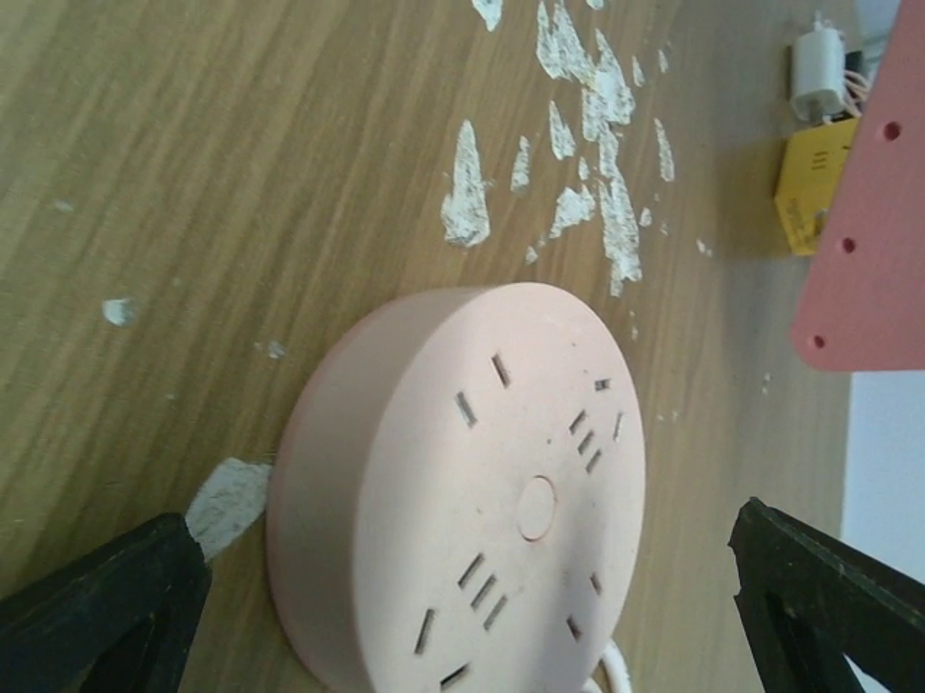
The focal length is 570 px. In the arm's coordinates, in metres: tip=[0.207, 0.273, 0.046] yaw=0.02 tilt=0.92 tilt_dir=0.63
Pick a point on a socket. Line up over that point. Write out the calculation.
Socket: at (454, 513)
Spot straight below the gripper: (434, 533)
Offset right in the picture ≈ 0.005 m
Offset up in the picture ≈ 0.003 m
Picture right, in the arm's axes = (cos(yaw), sin(yaw)) = (cos(0.02), sin(0.02)) = (1.000, 0.020)
Picture up, in the arm's axes = (-sin(yaw), cos(yaw)) = (-0.020, 1.000)
Move = offset right × picture right + offset up × picture up = 0.005 × (1.000, 0.020) + 0.003 × (-0.020, 1.000) = (0.005, 0.003) m
Target = tip + move = (0.207, 0.273) + (0.005, 0.003) = (0.212, 0.276) m
Distance to move = √(0.005² + 0.003²) = 0.006 m
Lined up before moving (within 0.02 m)? 0.006 < 0.02, so yes
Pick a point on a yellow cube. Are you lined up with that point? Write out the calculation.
Yellow cube: at (817, 150)
Spot straight below the gripper: (434, 533)
Offset right in the picture ≈ 0.338 m
Offset up in the picture ≈ 0.159 m
Picture right, in the arm's axes = (cos(yaw), sin(yaw)) = (cos(0.02), sin(0.02)) = (1.000, 0.020)
Picture up, in the arm's axes = (-sin(yaw), cos(yaw)) = (-0.020, 1.000)
Move = offset right × picture right + offset up × picture up = 0.338 × (1.000, 0.020) + 0.159 × (-0.020, 1.000) = (0.335, 0.166) m
Target = tip + move = (0.207, 0.273) + (0.335, 0.166) = (0.542, 0.439) m
Distance to move = √(0.335² + 0.166²) = 0.374 m
Lined up (within 0.02 m)? 0.374 ≥ 0.02, so no
